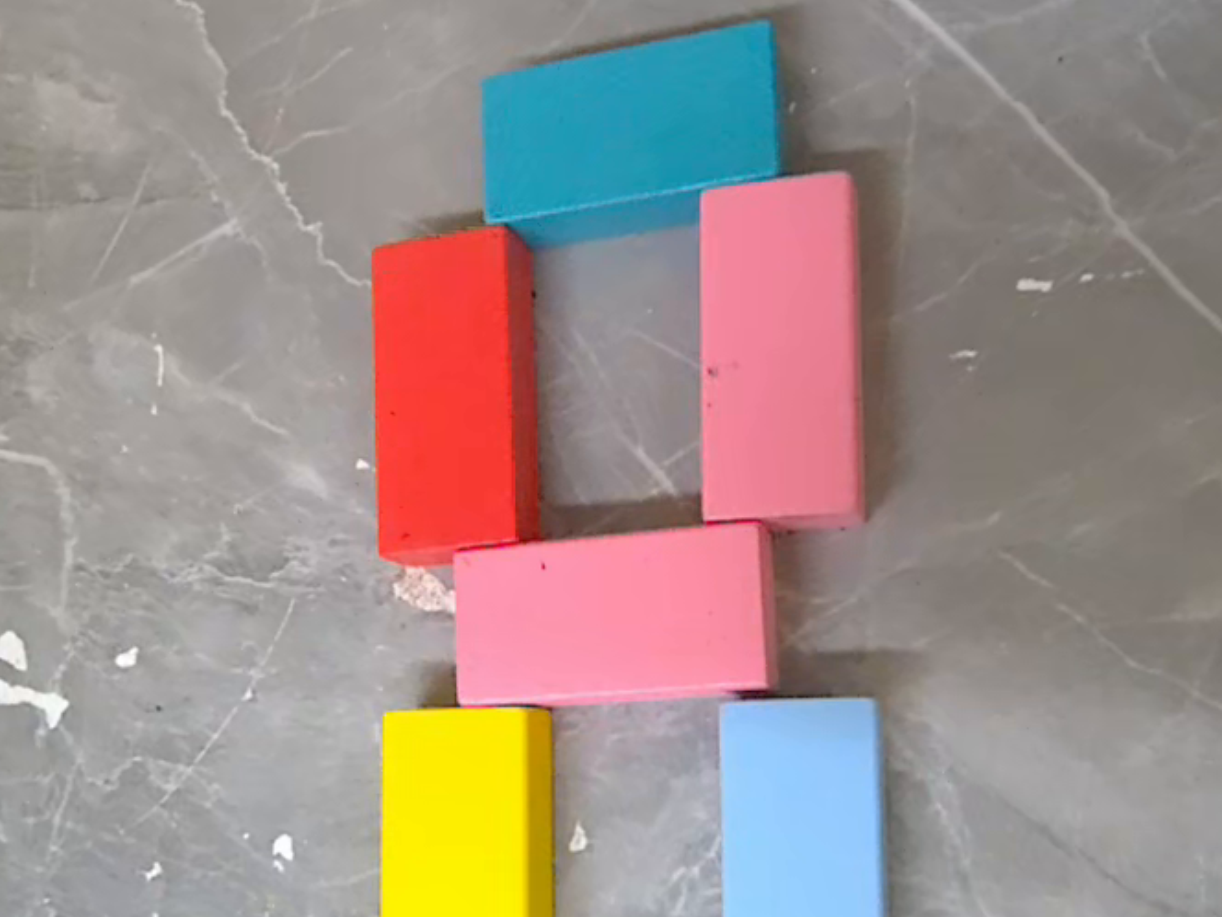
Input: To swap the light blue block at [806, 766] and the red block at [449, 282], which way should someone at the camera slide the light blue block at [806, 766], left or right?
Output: Left
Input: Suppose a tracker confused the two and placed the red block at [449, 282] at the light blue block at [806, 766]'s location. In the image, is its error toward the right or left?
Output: Right
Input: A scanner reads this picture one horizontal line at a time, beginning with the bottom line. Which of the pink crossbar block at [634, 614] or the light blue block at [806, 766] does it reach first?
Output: The light blue block
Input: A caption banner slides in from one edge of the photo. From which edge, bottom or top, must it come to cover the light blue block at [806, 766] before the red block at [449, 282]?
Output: Bottom
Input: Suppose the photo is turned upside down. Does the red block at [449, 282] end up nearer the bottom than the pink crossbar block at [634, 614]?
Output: Yes
